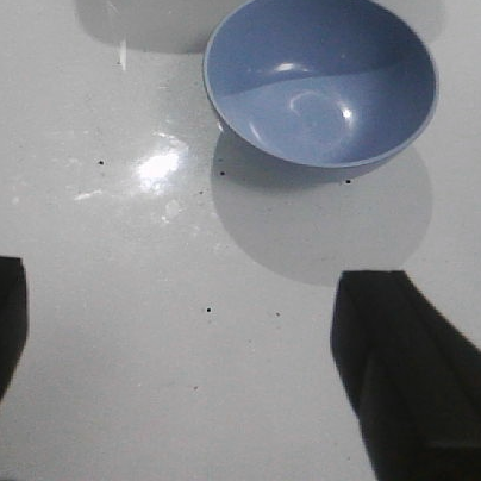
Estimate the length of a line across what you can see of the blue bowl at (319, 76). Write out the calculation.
True span ≈ 13.3 cm
Edge pixels: (205, 58), (436, 96)
Span in the image = √((436 − 205)² + (96 − 58)²) = 234 px
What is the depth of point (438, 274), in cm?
33.5
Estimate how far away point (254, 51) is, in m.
0.389
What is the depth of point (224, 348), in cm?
31.5
